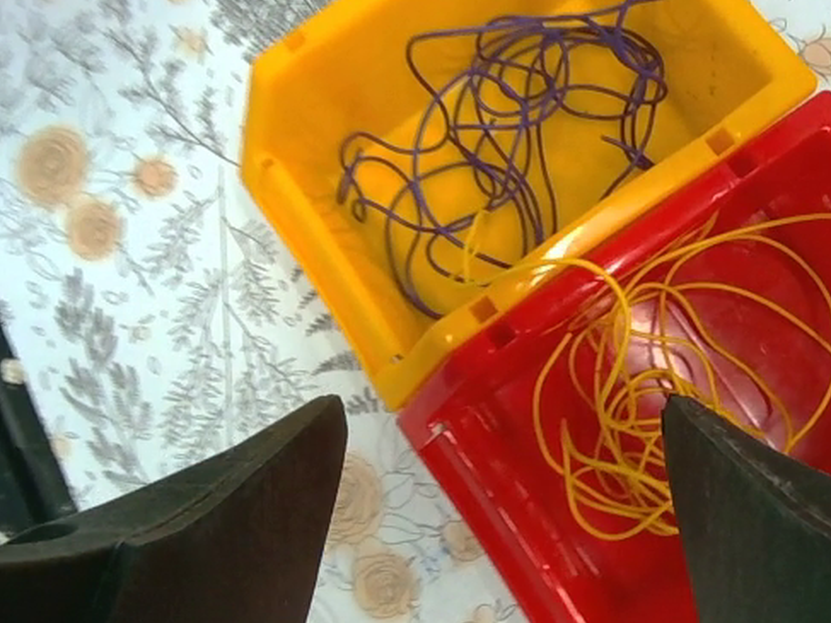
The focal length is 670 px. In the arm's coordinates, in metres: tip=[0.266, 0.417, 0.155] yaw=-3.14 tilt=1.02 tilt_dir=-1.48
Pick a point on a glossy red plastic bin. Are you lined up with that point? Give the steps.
Glossy red plastic bin: at (608, 606)
Spot straight below the gripper: (549, 413)
Error right in the image ≈ 0.022 m
Error up in the image ≈ -0.072 m
Image right, in the arm's axes = (cos(yaw), sin(yaw)) = (cos(-3.14), sin(-3.14)) = (-1.000, -0.002)
Image up, in the arm's axes = (-sin(yaw), cos(yaw)) = (0.002, -1.000)
Move = error right × image right + error up × image up = 0.022 × (-1.000, -0.002) + (-0.072) × (0.002, -1.000) = (-0.022, 0.072) m
Target = tip + move = (0.266, 0.417) + (-0.022, 0.072) = (0.244, 0.489) m
Length of the move = √((-0.022)² + 0.072²) = 0.075 m
Lined up (within 0.02 m)? 0.075 ≥ 0.02, so no
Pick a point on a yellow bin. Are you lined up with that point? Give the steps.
Yellow bin: at (335, 81)
Spot straight below the gripper: (549, 413)
Error right in the image ≈ -0.073 m
Error up in the image ≈ 0.120 m
Image right, in the arm's axes = (cos(yaw), sin(yaw)) = (cos(-3.14), sin(-3.14)) = (-1.000, -0.002)
Image up, in the arm's axes = (-sin(yaw), cos(yaw)) = (0.002, -1.000)
Move = error right × image right + error up × image up = -0.073 × (-1.000, -0.002) + 0.120 × (0.002, -1.000) = (0.073, -0.120) m
Target = tip + move = (0.266, 0.417) + (0.073, -0.120) = (0.339, 0.297) m
Length of the move = √(0.073² + (-0.120)²) = 0.140 m
Lined up (within 0.02 m)? 0.140 ≥ 0.02, so no
